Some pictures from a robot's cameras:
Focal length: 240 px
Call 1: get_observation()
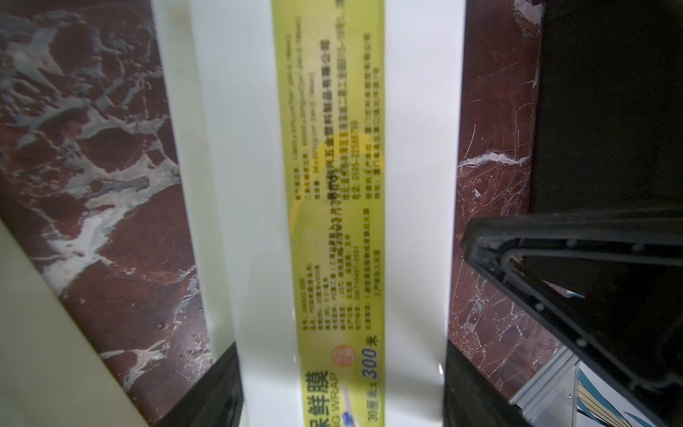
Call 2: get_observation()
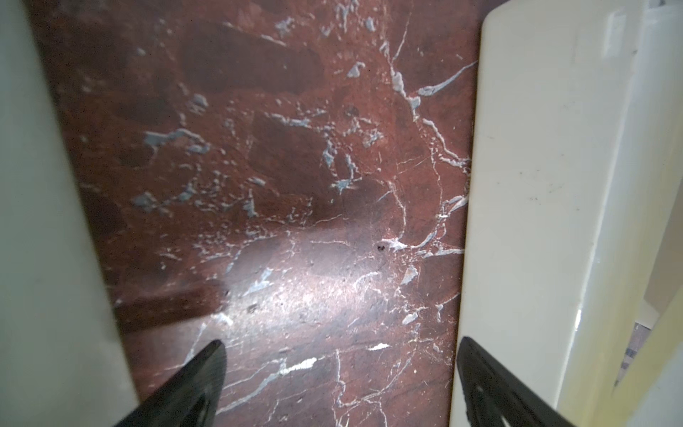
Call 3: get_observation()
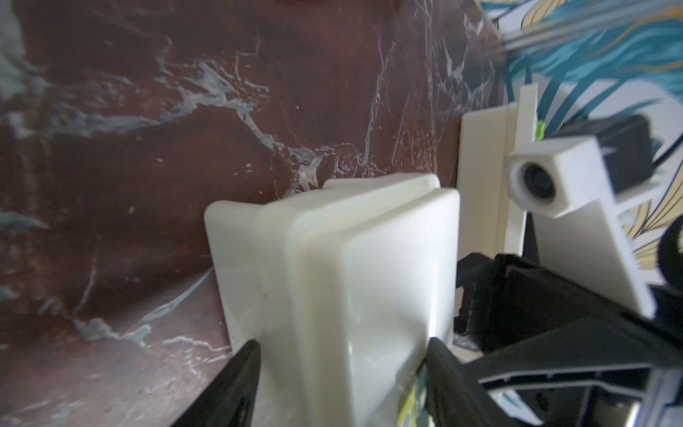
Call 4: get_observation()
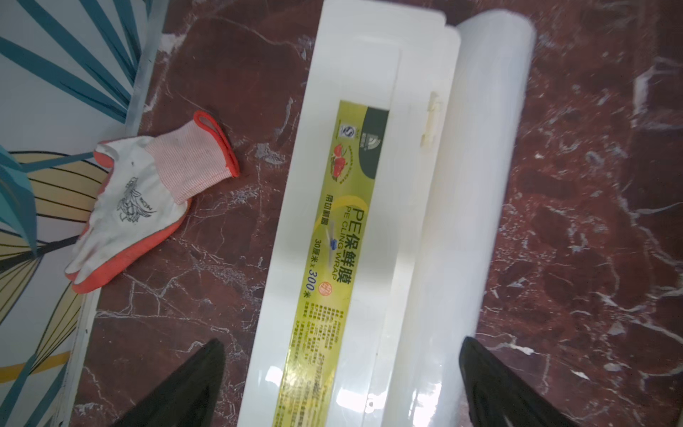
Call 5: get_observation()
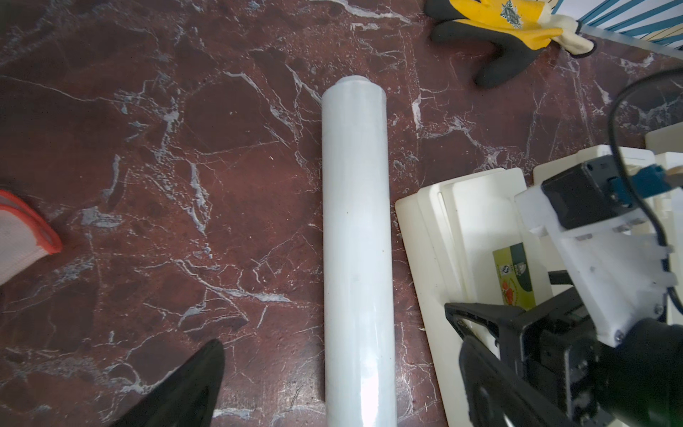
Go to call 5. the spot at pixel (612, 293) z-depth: 13.6 cm.
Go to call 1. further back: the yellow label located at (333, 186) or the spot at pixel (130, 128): The spot at pixel (130, 128).
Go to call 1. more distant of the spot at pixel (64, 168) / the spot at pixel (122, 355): The spot at pixel (122, 355).
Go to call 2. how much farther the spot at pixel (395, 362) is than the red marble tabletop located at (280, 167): 6.2 cm.
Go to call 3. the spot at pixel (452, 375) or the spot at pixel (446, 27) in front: The spot at pixel (452, 375).
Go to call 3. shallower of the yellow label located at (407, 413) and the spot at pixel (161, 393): The yellow label located at (407, 413).
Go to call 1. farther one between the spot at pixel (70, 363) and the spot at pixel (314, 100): The spot at pixel (70, 363).
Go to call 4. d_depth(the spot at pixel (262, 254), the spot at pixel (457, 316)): 7.6 cm.
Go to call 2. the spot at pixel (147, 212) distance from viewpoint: 9.1 cm.
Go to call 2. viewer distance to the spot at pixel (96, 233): 8.6 cm.
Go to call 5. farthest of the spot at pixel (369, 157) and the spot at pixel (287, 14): The spot at pixel (287, 14).
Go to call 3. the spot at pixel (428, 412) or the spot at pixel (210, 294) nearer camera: The spot at pixel (428, 412).
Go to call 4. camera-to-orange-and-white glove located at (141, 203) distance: 22.7 cm.
